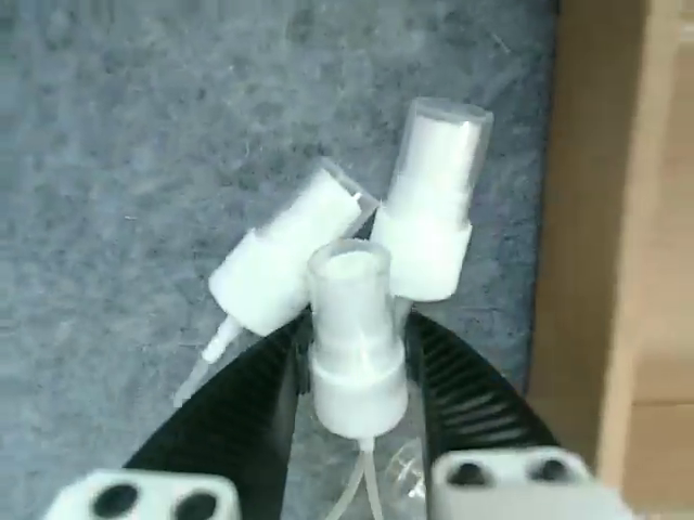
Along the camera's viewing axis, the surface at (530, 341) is 5.2 inches out.
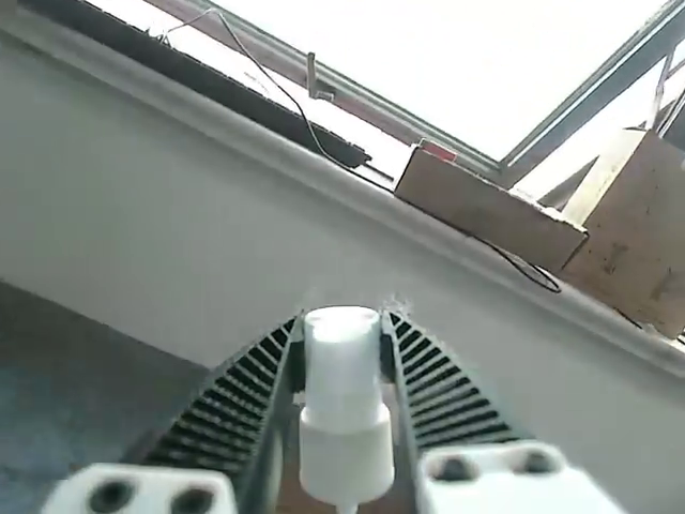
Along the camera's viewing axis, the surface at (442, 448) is 3.3 inches out.
